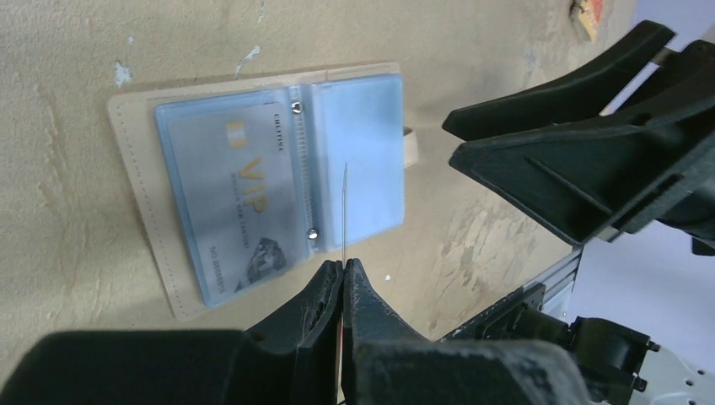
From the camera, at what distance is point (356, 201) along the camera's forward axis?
215 millimetres

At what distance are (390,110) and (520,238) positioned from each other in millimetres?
320

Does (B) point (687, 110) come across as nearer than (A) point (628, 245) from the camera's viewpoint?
Yes

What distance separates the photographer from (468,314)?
40.6 centimetres

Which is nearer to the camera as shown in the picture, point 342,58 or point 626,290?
point 342,58

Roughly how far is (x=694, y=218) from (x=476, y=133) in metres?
0.120

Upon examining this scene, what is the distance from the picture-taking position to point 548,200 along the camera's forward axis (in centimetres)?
18.6

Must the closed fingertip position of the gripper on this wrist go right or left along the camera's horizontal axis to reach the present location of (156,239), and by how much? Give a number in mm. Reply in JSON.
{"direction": "left", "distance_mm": 80}

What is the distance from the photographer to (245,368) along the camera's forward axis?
3.4 cm

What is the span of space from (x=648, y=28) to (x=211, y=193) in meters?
0.237

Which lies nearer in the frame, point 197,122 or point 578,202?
point 197,122

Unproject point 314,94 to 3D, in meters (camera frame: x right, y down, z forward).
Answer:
(-0.025, -0.057, 0.185)

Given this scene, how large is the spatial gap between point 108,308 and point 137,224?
0.036 m

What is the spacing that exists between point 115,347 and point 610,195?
0.662ft

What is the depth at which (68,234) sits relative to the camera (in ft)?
0.432

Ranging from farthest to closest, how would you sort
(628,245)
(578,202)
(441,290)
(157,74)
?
(628,245)
(441,290)
(578,202)
(157,74)

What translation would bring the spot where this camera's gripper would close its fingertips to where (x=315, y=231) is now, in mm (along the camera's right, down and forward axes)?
(-20, -10, 62)

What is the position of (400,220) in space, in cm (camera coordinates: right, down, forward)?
(2.4, 1.0, 24.0)

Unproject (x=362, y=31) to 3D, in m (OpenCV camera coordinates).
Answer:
(-0.001, -0.098, 0.202)

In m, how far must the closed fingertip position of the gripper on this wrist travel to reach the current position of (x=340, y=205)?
0.067

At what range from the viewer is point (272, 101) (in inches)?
6.78

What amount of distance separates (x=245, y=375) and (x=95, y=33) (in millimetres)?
141

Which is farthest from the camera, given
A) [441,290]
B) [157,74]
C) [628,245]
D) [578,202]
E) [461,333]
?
[628,245]

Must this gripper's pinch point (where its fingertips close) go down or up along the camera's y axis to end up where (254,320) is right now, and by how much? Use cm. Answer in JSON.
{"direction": "down", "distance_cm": 3.8}

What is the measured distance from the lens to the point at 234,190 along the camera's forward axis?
171mm

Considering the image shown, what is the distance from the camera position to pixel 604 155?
0.167 m

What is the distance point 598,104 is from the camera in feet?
0.664
